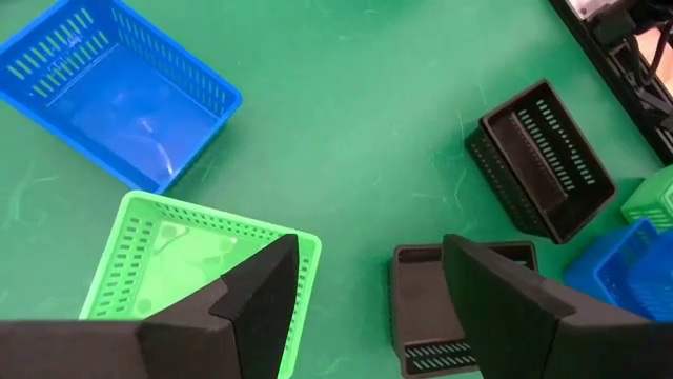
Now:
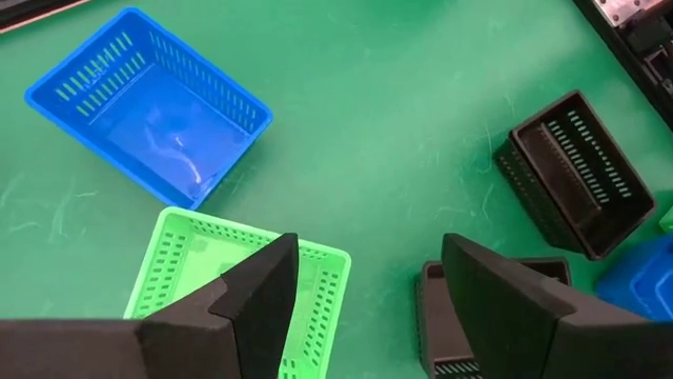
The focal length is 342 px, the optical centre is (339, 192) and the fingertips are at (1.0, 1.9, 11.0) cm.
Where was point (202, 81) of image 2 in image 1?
[169, 63]
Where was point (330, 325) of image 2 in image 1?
[301, 310]
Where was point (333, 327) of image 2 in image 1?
[304, 312]
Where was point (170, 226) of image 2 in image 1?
[135, 211]
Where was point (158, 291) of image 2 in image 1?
[123, 278]
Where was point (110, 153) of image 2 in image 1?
[71, 135]
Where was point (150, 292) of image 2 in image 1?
[115, 278]
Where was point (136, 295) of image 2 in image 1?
[98, 281]
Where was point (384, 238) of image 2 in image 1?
[356, 223]
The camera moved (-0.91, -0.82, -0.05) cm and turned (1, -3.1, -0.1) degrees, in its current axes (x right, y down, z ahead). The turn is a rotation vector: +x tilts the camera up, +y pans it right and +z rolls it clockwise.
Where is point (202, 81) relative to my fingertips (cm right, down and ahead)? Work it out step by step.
Same point in image 1: (169, 63)
Lens distortion: small
With the camera's turn undone = (169, 63) rotated by (-1, 3.1, 0.1) degrees = (193, 73)
Disparity in x = 193 − 202 = -9 px, too small to triangulate
Depth by eye ≈ 30.8 cm
Right of the camera ≈ -12.5 cm
Down from the camera ≈ -10.1 cm
Offset = (right, down, depth) − fingertips = (-12.5, -10.1, 30.8) − (1.0, 1.9, 11.0) = (-13.5, -12.0, 19.8) cm
Between the fingers? no
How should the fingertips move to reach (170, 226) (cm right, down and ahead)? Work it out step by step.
Same point in image 1: (135, 211)
Lens distortion: small, but there's too little parallax to triangulate reliably
Depth by eye ≈ 26.4 cm
Right of the camera = (x − centre x) × depth / focal length = (170 − 339) × 26.4 / 342 = -13.0 cm
Down from the camera = (y − centre y) × depth / focal length = (226 − 192) × 26.4 / 342 = 2.6 cm
Offset = (right, down, depth) − fingertips = (-13.0, 2.6, 26.4) − (1.0, 1.9, 11.0) = (-14.0, 0.7, 15.4) cm
Between the fingers? no
